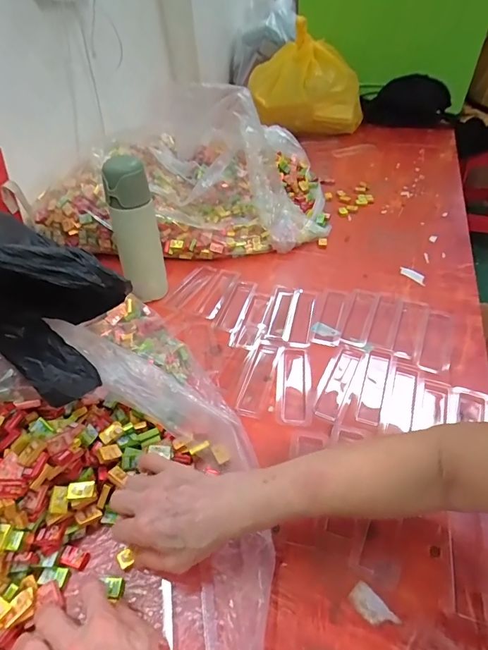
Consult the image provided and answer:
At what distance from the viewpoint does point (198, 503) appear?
0.364 metres

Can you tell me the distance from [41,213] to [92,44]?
1.512 ft

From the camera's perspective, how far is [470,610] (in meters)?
0.360

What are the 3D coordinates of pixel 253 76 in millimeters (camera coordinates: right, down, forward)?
(30, -786, 1259)

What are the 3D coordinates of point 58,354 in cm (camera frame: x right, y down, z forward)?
(-22.0, 3.5, 47.1)

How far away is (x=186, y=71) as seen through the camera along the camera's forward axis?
1.304 metres

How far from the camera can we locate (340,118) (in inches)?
47.11

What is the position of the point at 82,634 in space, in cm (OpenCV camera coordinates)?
(-12.6, 24.0, 30.9)

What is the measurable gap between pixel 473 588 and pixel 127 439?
0.380 meters

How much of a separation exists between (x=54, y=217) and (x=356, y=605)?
31.58 inches

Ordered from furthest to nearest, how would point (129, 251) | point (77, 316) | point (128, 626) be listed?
point (129, 251)
point (77, 316)
point (128, 626)

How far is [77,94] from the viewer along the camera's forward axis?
972 millimetres

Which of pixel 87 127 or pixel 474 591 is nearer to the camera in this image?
pixel 474 591

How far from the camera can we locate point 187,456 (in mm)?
473

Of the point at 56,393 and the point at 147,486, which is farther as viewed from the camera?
the point at 56,393

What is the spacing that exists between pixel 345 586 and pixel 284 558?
61 millimetres

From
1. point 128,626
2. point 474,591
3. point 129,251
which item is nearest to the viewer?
point 128,626

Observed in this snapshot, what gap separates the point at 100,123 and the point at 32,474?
96.0 centimetres

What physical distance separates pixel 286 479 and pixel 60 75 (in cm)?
104.0

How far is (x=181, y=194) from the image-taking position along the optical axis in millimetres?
912

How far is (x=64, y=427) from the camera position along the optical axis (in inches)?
17.42

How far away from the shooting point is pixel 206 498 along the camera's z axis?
1.203 ft

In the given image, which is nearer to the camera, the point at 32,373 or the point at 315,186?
the point at 32,373
